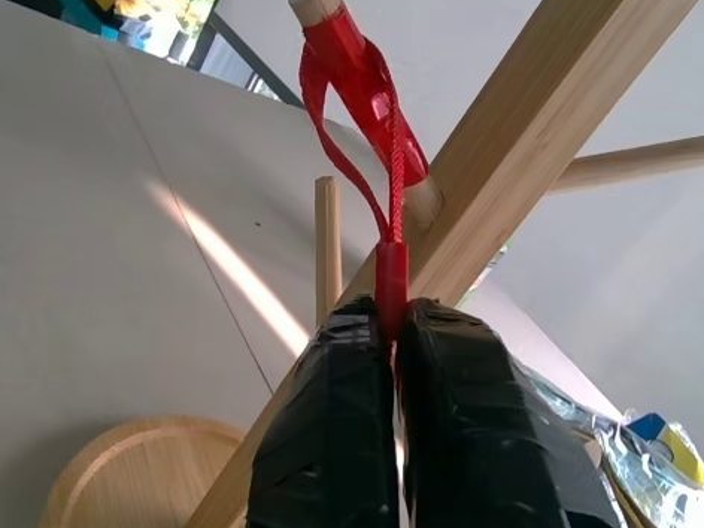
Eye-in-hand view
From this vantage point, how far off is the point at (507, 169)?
The depth is 0.128 m.

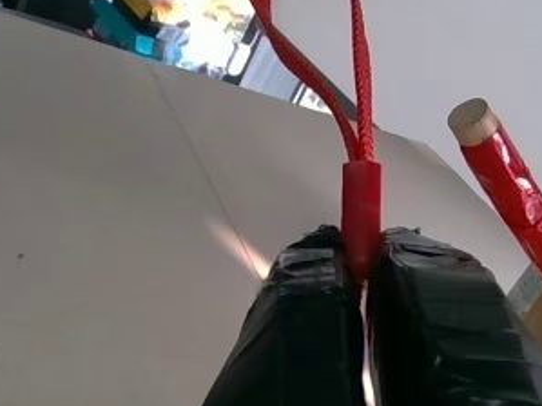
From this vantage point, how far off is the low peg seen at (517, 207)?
The depth is 0.142 m.

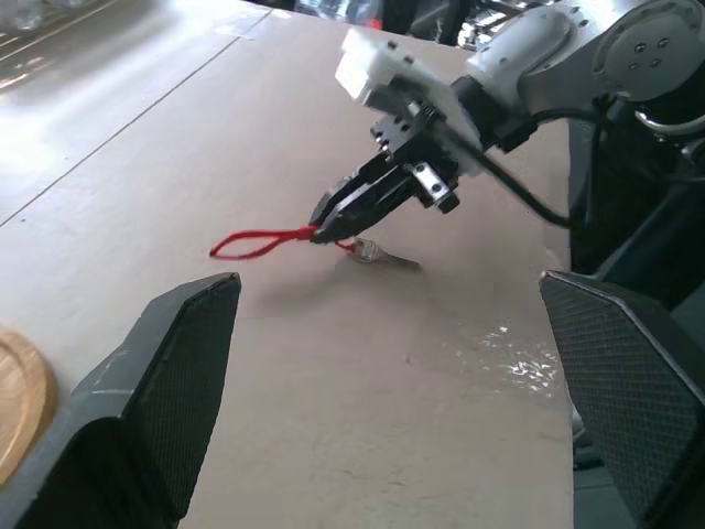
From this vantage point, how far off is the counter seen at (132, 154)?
The depth is 0.356 m.

